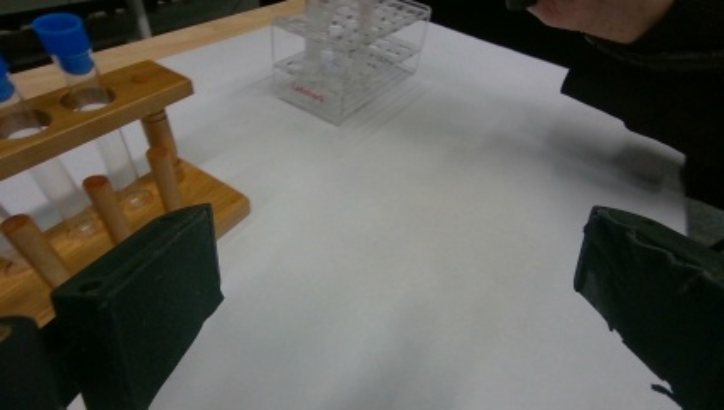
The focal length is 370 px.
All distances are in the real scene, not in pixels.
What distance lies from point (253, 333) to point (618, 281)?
17.0 cm

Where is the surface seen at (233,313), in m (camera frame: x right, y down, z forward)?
(-0.070, 0.058, 0.200)

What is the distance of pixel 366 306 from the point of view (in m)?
0.213

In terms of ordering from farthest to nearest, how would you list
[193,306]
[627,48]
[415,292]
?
[627,48], [415,292], [193,306]

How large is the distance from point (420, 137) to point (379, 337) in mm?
201

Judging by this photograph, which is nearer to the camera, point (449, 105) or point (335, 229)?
point (335, 229)

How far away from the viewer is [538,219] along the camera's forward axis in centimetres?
28.3

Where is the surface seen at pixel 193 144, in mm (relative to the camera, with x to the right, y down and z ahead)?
(-135, -49, 297)

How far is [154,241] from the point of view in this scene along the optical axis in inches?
2.73

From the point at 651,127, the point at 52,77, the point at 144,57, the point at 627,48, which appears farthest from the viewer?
the point at 144,57

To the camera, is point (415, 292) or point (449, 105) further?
point (449, 105)

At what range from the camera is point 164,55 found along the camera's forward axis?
1.431ft

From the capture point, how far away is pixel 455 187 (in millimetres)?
298

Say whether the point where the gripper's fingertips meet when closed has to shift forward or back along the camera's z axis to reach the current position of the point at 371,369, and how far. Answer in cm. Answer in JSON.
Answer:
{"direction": "forward", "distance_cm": 7.4}

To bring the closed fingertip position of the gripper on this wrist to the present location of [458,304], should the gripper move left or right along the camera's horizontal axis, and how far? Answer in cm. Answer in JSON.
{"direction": "right", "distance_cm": 4.8}

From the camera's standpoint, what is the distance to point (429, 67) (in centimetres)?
45.5

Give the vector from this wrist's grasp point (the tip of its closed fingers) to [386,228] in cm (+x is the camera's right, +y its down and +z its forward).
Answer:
(0.8, 0.8, 14.4)

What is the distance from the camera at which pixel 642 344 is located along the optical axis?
7.0 centimetres

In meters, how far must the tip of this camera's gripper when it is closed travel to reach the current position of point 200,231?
0.056

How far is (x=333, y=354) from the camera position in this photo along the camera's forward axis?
7.51 inches

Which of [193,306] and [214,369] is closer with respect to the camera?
[193,306]

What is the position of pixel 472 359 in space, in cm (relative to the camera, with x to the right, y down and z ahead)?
(5.9, 8.2, 19.7)

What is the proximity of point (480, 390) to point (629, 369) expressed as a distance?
89mm

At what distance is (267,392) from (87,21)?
90.27 inches

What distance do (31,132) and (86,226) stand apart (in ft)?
0.213

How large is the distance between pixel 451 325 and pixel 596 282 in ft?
0.460

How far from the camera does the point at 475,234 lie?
263 millimetres
